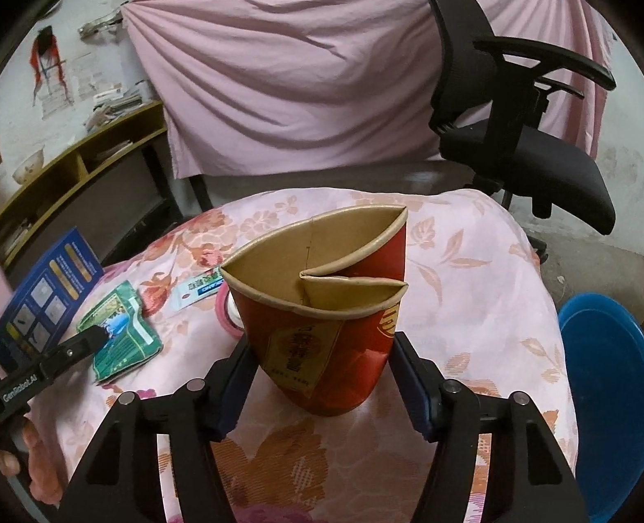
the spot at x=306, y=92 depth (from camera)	72.2 cm
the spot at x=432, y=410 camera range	6.2 cm
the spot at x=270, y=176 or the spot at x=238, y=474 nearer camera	the spot at x=238, y=474
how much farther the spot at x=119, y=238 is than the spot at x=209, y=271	80.0 cm
